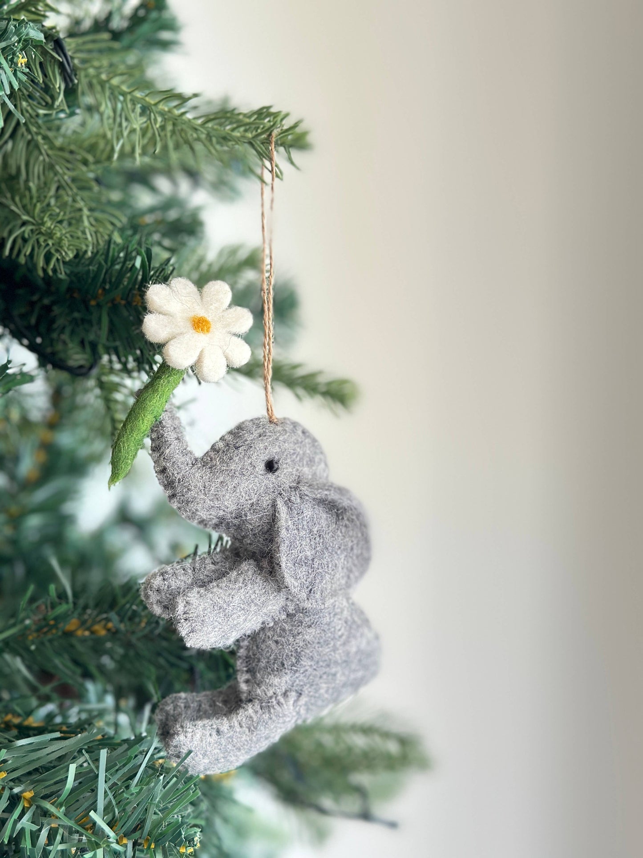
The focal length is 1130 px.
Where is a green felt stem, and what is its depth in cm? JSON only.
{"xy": [142, 420], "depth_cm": 30.6}
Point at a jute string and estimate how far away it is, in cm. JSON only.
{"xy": [268, 288], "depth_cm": 33.2}
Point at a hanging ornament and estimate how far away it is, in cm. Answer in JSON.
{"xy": [263, 551], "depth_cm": 32.2}
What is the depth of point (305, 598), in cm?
31.7
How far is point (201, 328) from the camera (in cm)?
31.0
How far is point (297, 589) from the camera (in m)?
0.314
